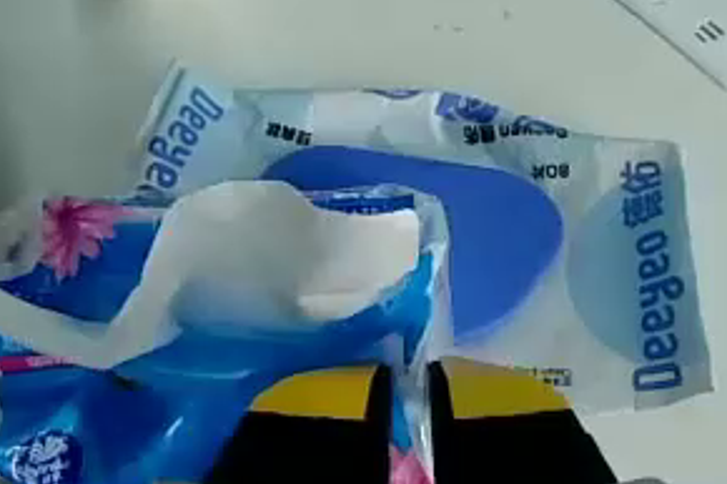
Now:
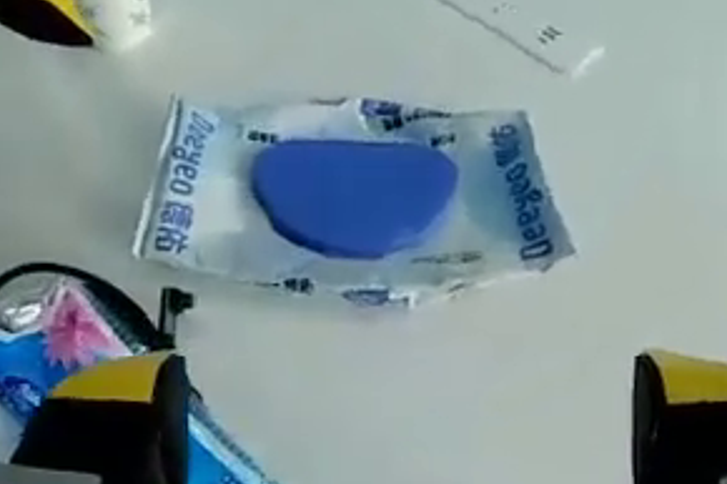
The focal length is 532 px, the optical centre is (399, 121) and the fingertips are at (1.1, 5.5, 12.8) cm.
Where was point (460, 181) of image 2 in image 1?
[565, 243]
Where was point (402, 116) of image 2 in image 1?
[496, 126]
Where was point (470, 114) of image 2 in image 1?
[596, 136]
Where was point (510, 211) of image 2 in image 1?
[632, 305]
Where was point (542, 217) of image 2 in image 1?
[676, 325]
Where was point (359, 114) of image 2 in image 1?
[434, 114]
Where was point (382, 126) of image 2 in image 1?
[464, 138]
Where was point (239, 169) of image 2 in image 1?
[244, 178]
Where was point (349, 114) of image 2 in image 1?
[420, 113]
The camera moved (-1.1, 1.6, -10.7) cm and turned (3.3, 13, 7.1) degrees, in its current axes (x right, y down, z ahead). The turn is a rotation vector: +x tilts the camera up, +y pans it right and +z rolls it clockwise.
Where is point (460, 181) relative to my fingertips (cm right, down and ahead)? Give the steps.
Match in image 1: (565, 243)
Lens distortion: small
With the camera's turn undone = (565, 243) rotated by (-3.3, -13, -7.1) degrees = (456, 256)
Disparity in y = 256 − 181 = 75 px
Pixels from centre = 256 − 121 = 135 px
Depth = (focal length × move down − pixels from centre × move ahead) / disparity = (532 × 1.6 − 135 × (-10.7)) / 75 = (851.2 − (-1444.5)) / 75 = 2295.7 / 75 = 30.6 cm
Right of the camera = (x − centre x) × depth / focal length = (460 − 399) × 30.6 / 532 = 3.5 cm
Down from the camera = (y − centre y) × depth / focal length = (181 − 121) × 30.6 / 532 = 3.5 cm
From the fingertips = (right, down, depth) − fingertips = (3.5, 3.5, 30.6) − (1.1, 5.5, 12.8) = (2.4, -2.0, 17.8) cm
Between the fingers? no
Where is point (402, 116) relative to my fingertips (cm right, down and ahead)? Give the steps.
Match in image 1: (496, 126)
Lens distortion: small
With the camera's turn undone = (496, 126) rotated by (-3.3, -13, -7.1) degrees = (376, 152)
Disparity in y = 152 − 116 = 36 px
Pixels from centre = 152 − 121 = 31 px
Depth = (focal length × move down − pixels from centre × move ahead) / disparity = (532 × 1.6 − 31 × (-10.7)) / 36 = (851.2 − (-331.7)) / 36 = 1182.9 / 36 = 32.9 cm
Right of the camera = (x − centre x) × depth / focal length = (402 − 399) × 32.9 / 532 = 0.2 cm
Down from the camera = (y − centre y) × depth / focal length = (116 − 121) × 32.9 / 532 = -0.3 cm
From the fingertips = (right, down, depth) − fingertips = (0.2, -0.3, 32.9) − (1.1, 5.5, 12.8) = (-0.9, -5.8, 20.1) cm
Between the fingers? no
